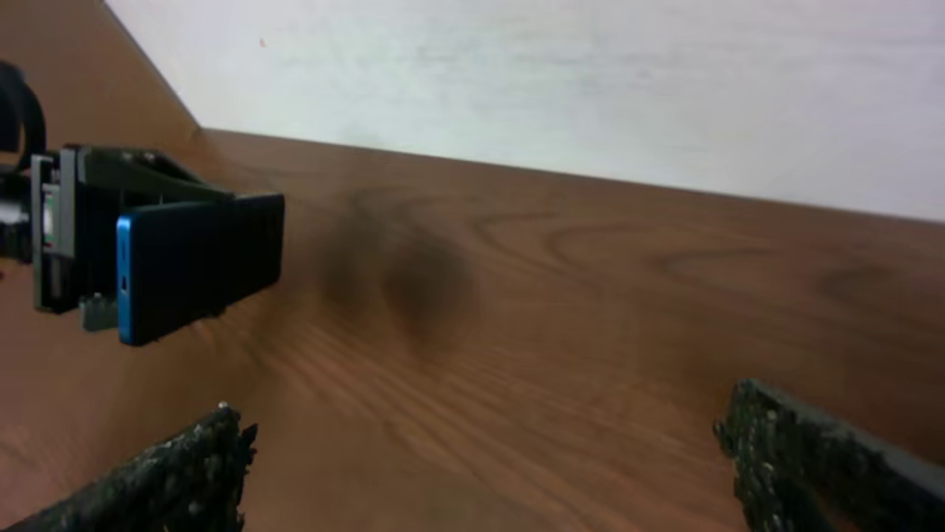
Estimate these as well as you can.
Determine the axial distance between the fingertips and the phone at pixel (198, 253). 19.2 centimetres
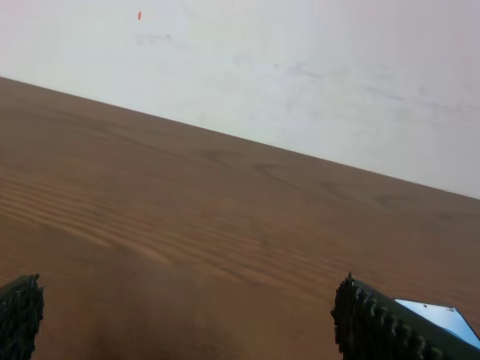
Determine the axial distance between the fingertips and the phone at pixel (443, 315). 15.8 centimetres
